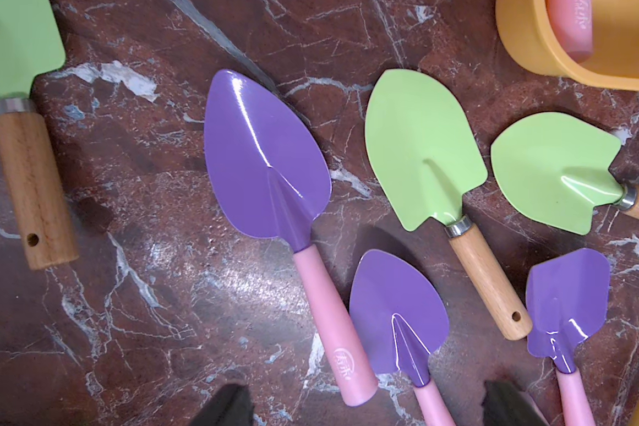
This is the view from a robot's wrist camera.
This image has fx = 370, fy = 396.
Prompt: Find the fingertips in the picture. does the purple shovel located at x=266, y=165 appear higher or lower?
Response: higher

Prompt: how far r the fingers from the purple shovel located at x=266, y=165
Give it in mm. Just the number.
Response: 166

